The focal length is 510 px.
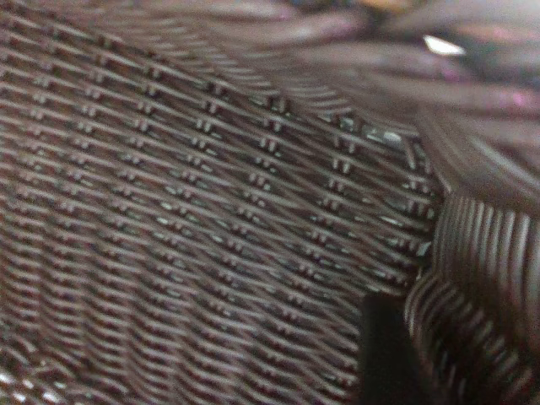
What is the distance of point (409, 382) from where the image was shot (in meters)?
0.088

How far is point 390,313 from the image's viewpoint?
0.379ft

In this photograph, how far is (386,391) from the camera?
8.6 cm

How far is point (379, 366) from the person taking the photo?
9.3cm

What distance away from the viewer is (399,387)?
0.087 meters
